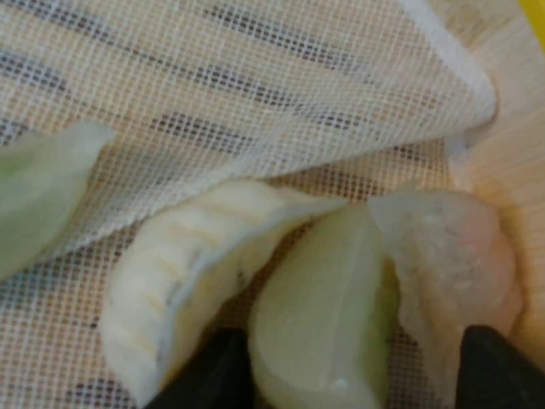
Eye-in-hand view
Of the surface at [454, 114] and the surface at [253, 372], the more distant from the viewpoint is the surface at [454, 114].
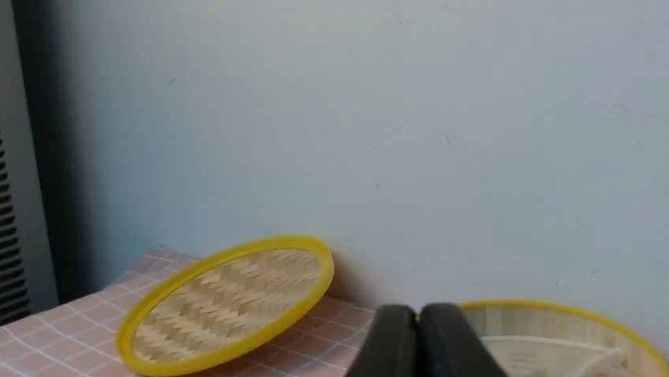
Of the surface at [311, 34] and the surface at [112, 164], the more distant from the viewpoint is the surface at [112, 164].
